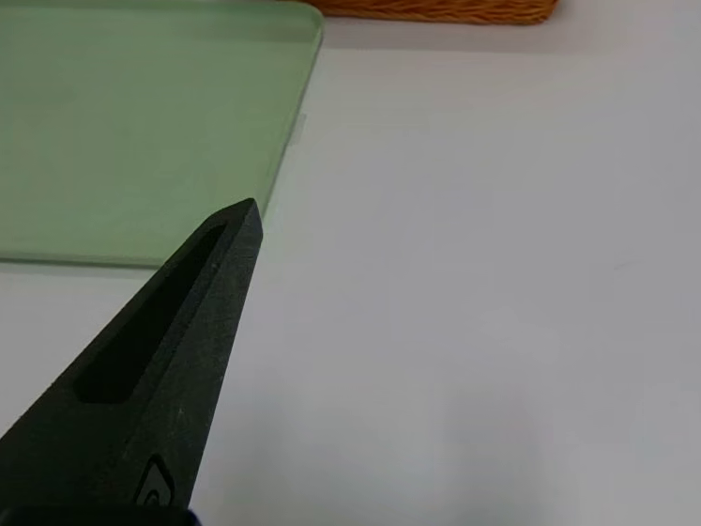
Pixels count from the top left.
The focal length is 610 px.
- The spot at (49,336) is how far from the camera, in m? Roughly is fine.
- About 0.32 m from the camera.
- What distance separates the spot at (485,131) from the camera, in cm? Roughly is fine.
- 39 cm or so.
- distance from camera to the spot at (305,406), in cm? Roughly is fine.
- Close to 28 cm.
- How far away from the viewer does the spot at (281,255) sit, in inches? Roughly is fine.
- Close to 13 in.
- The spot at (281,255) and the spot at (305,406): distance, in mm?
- Just about 91 mm.
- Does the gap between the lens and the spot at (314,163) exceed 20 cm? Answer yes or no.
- yes
